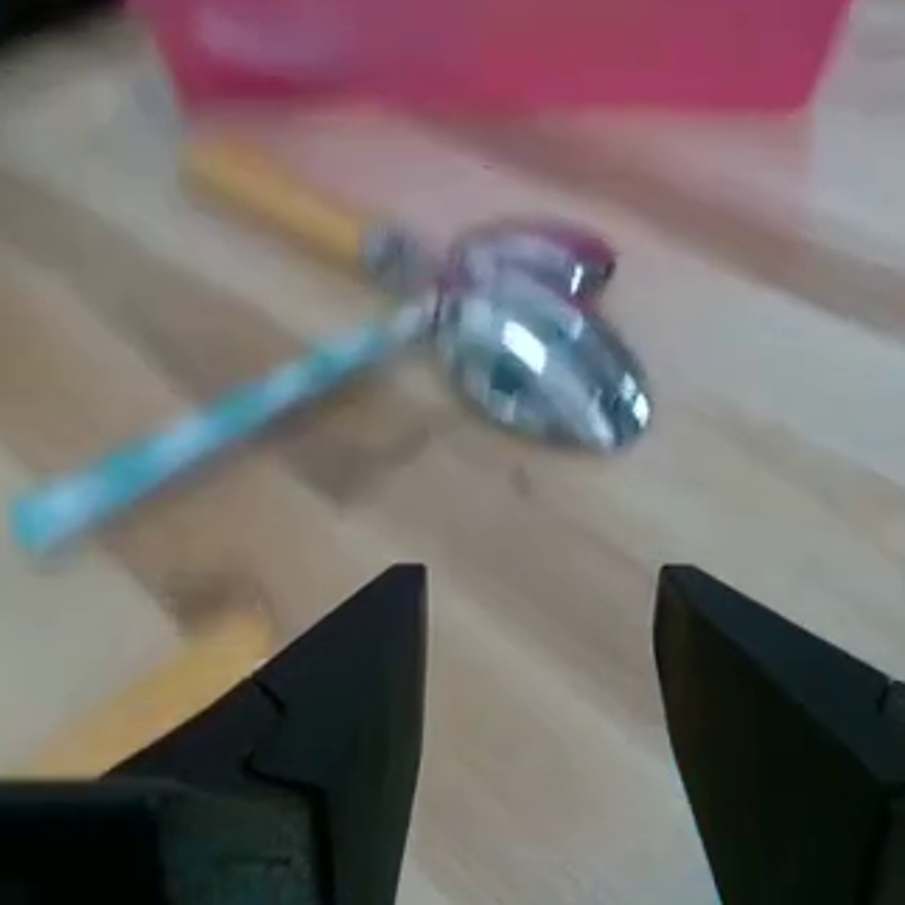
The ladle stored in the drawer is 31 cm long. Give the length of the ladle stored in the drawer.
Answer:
31 cm
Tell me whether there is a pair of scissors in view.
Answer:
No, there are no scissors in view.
Figure out the three-component gripper-frame offset to the orange handle at (x=149, y=701).
Answer:
Left 2.8in, down 2.0in, forward 2.0in
How far in front of the tool tip does the light blue spoon at (x=208, y=427) sit along the gripper's axis, ignoring sideways offset?
Answer:
4.4in
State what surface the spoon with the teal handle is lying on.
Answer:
The spoon with the teal handle is lying on a wooden surface.
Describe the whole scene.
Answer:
Two shiny metal spoons lie with their heads together on a wooden surface, one with a teal and white handle and the other with a yellow-orange handle. A pink container stands behind them, and part of another yellow object shows at the lower left. Two black gripper fingers reach in from the bottom.
left or right to line up w/ the light blue spoon at (x=208, y=427)?
Answer:
Left
